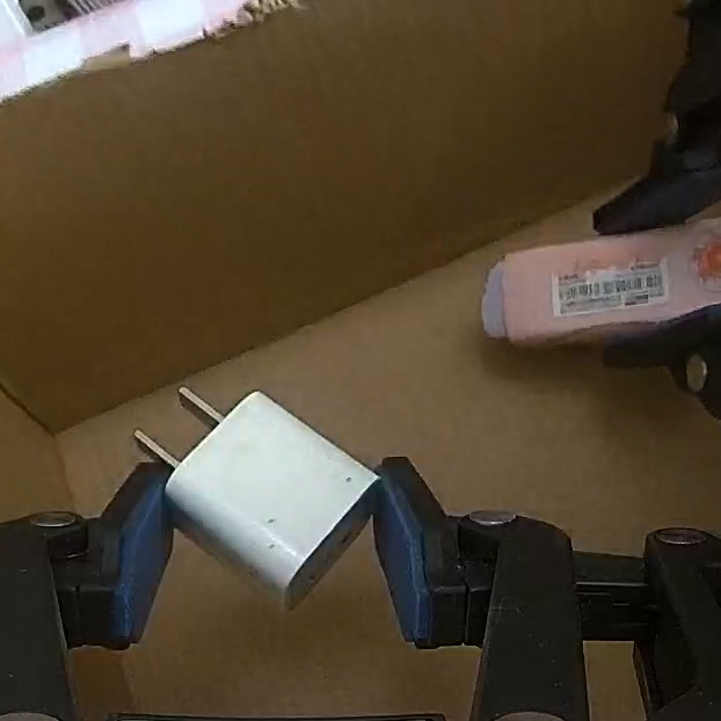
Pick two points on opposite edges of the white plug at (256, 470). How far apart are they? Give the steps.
Real span ≈ 2.7 cm
Opposite edges: (201, 547), (295, 417)
Span in the image = √((295 - 201)² + (547 - 417)²) = 160 px
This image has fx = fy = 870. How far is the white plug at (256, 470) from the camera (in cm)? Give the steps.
Distance from the camera = focal length · real span / span in the image = 870 · 2.7 / 160 = 14.7 cm
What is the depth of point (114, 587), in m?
0.100
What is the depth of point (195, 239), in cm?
20.4
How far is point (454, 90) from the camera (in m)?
0.194
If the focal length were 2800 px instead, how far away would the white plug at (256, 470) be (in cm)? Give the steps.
Distance from the camera = focal length · real span / span in the image = 2800 · 2.7 / 160 = 47.3 cm
